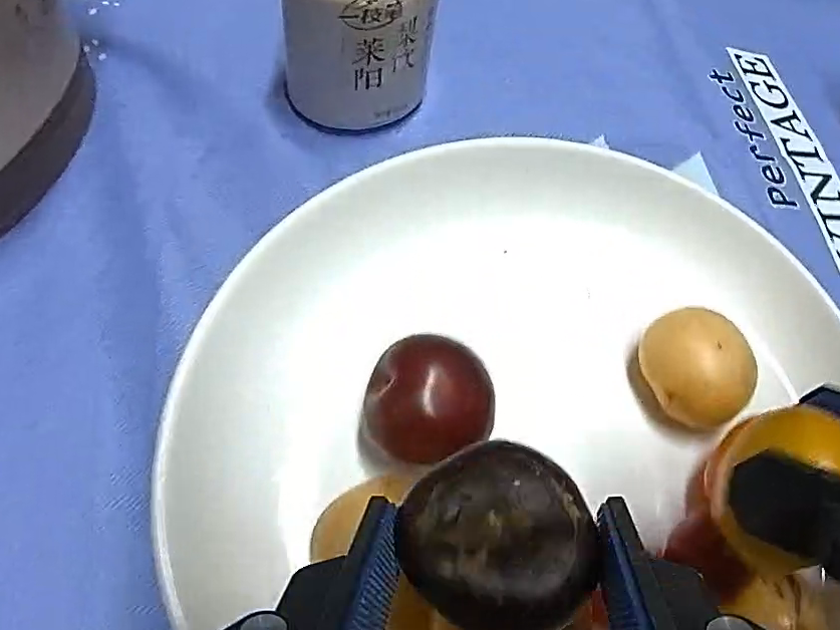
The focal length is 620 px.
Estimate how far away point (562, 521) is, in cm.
10.9
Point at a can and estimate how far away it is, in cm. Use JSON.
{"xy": [363, 17], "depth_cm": 19.8}
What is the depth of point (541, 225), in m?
0.235
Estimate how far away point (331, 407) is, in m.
0.196
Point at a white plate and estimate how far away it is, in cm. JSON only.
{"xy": [296, 318], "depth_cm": 19.4}
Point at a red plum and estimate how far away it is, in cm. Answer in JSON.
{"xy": [429, 398], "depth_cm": 16.9}
